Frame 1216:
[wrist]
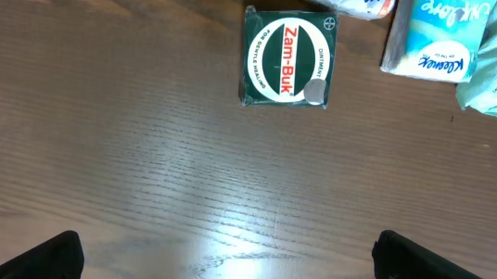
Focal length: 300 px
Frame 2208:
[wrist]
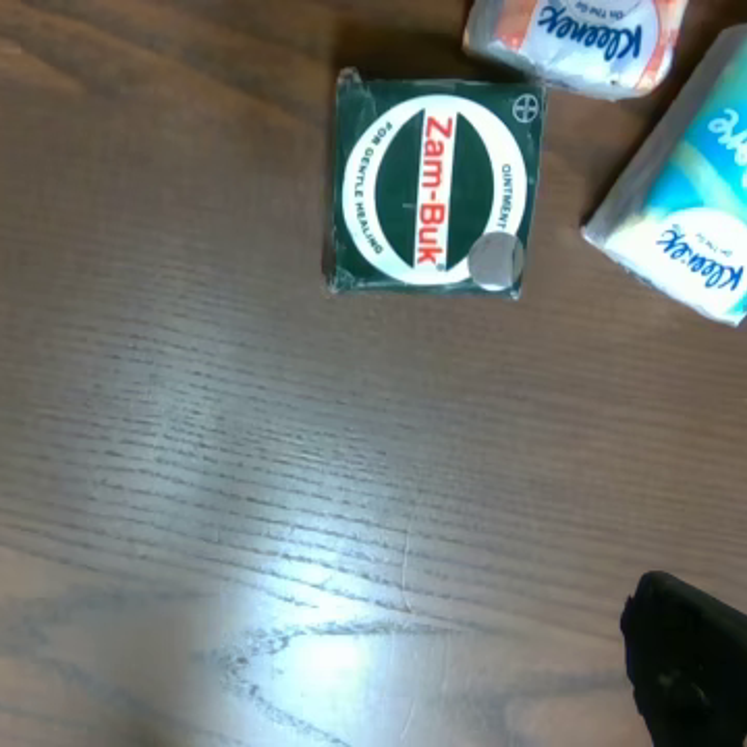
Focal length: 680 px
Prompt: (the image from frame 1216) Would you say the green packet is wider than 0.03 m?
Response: yep

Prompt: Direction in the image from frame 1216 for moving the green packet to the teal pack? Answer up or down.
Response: down

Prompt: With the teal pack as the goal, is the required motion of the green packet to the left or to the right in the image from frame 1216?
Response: right

